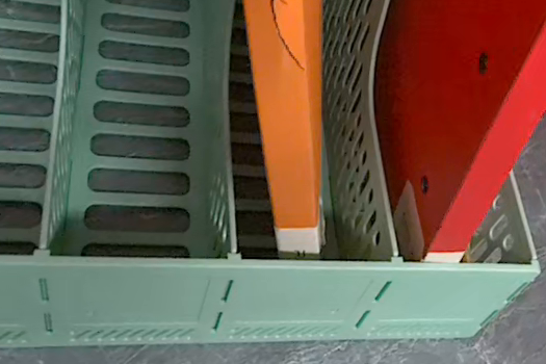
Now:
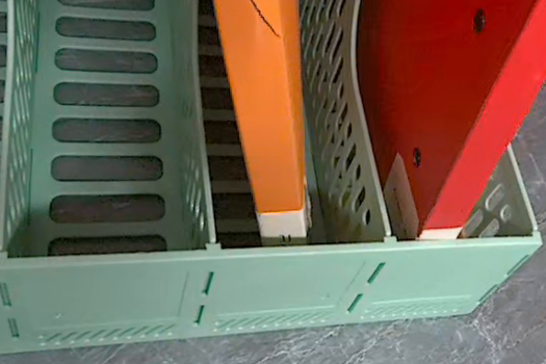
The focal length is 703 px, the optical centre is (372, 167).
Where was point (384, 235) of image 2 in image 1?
[391, 255]
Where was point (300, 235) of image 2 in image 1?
[313, 251]
